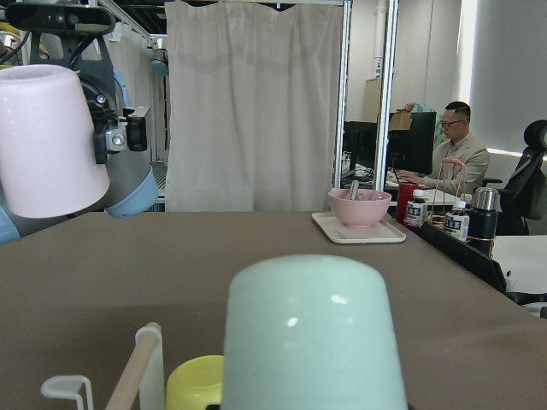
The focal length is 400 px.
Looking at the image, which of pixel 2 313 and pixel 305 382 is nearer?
pixel 305 382

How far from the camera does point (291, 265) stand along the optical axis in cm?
12.3

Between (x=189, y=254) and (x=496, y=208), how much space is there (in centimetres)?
84.4

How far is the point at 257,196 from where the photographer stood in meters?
2.004

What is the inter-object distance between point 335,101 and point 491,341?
59.06 inches

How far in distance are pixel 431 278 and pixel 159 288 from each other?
0.571 meters

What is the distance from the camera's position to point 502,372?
538mm

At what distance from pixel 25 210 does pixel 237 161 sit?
1.663 m

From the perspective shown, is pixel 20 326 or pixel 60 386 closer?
pixel 60 386

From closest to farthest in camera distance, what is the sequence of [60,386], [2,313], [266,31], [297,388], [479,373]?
[297,388]
[60,386]
[479,373]
[2,313]
[266,31]

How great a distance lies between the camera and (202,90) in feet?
6.206

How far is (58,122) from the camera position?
0.278m

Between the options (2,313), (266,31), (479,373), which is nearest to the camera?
(479,373)

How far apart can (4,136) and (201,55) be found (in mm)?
1719

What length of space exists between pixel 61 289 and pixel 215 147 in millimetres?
1243

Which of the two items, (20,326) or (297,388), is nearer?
(297,388)

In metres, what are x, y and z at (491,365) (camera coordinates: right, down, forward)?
(0.306, 0.228, 0.557)

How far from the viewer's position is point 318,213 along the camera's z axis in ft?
4.468

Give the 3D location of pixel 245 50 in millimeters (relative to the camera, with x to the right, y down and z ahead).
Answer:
(-134, -713, 1840)

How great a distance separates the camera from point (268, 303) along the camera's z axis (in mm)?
116

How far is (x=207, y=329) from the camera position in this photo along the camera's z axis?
64.3cm

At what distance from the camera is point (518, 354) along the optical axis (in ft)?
1.904

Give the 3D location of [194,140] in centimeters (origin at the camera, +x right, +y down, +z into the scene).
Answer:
(-39.0, -30.8, 192.1)
